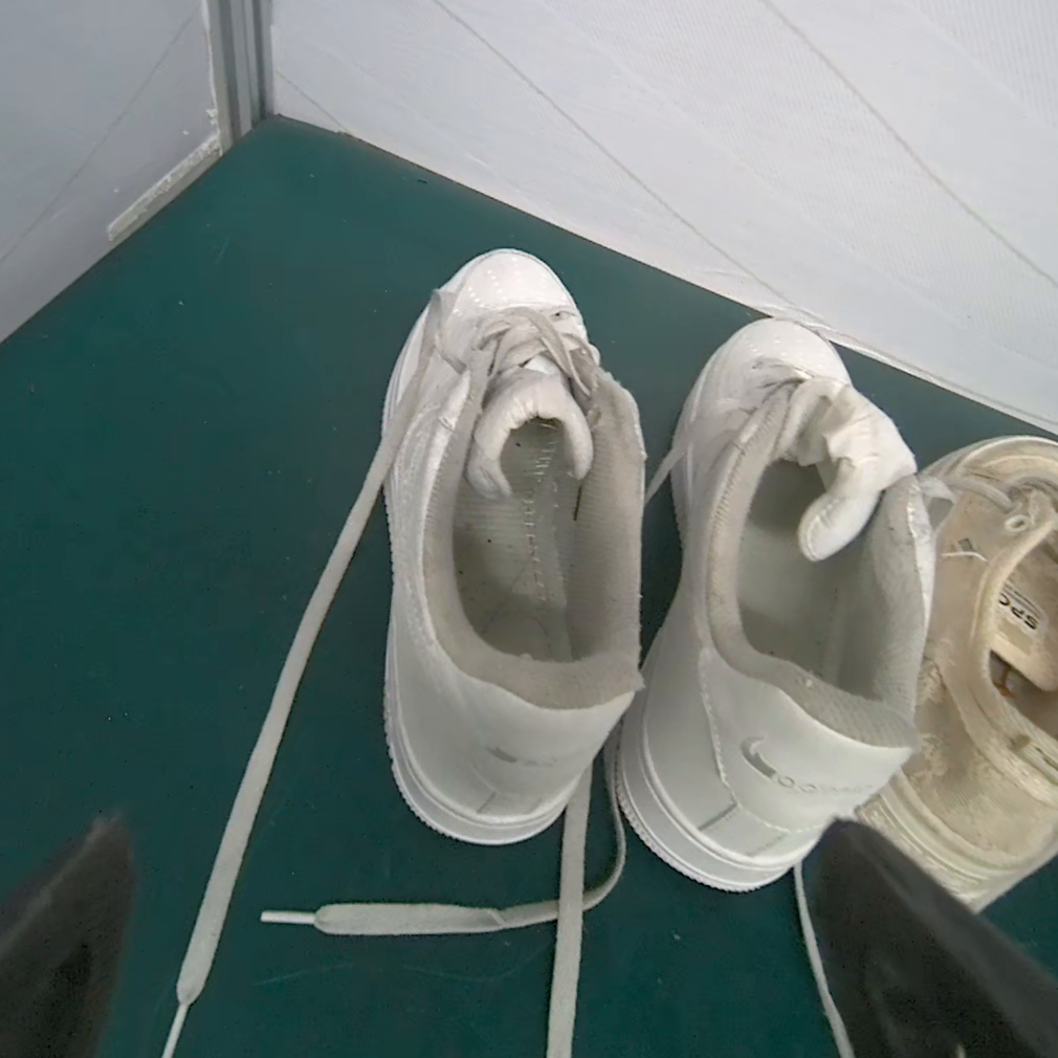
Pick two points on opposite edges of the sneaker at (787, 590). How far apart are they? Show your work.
True span: about 23.6 cm
Opposite edges: (742, 890), (825, 341)
Span in the image = sqrt((825 - 742)^2 + (890 - 341)^2) = 555 px
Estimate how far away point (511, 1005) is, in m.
0.231
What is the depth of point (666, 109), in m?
0.415
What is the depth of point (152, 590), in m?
0.293
